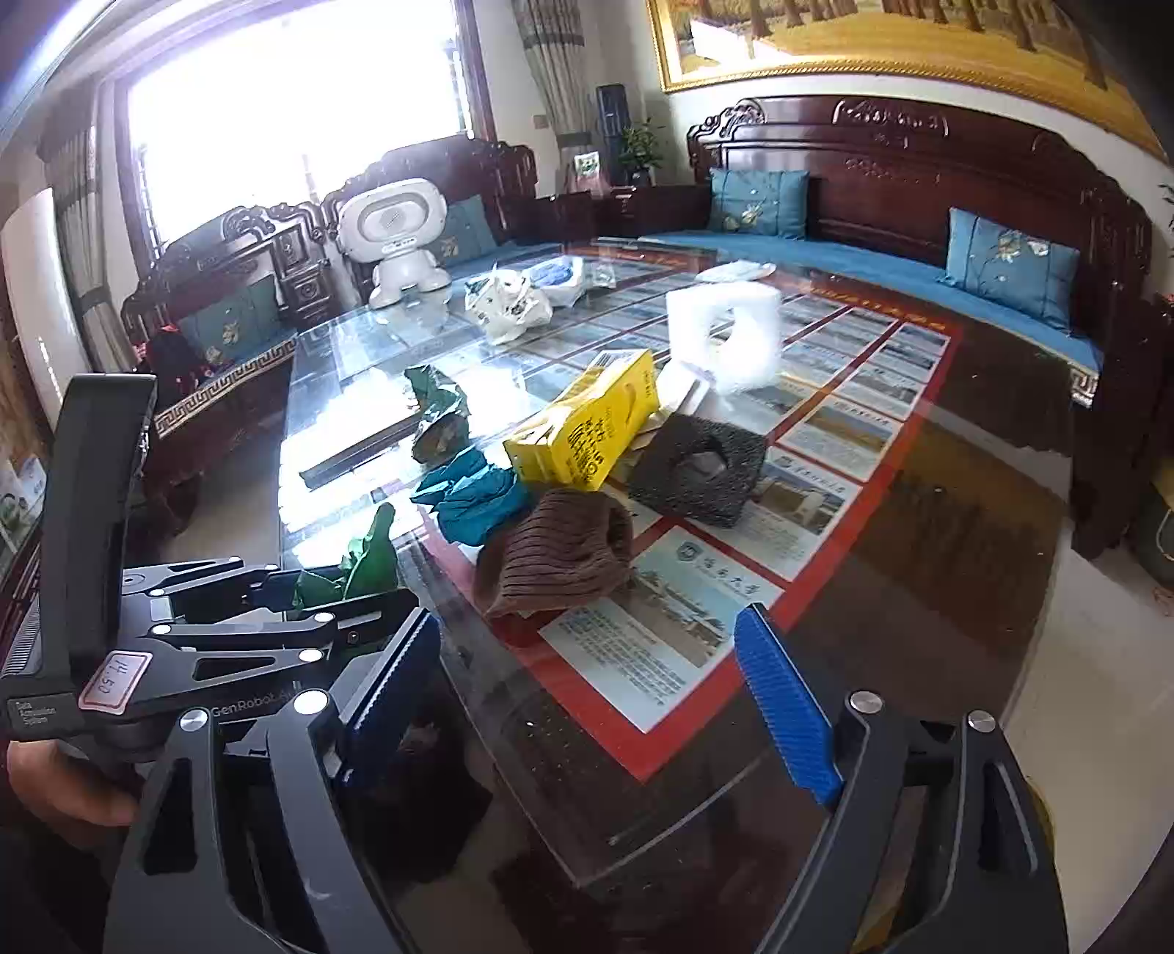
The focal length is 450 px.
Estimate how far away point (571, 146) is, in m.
2.00
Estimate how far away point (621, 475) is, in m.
0.28
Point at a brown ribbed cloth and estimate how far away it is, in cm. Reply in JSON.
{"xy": [569, 555], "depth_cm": 21.0}
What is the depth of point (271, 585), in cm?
16.0
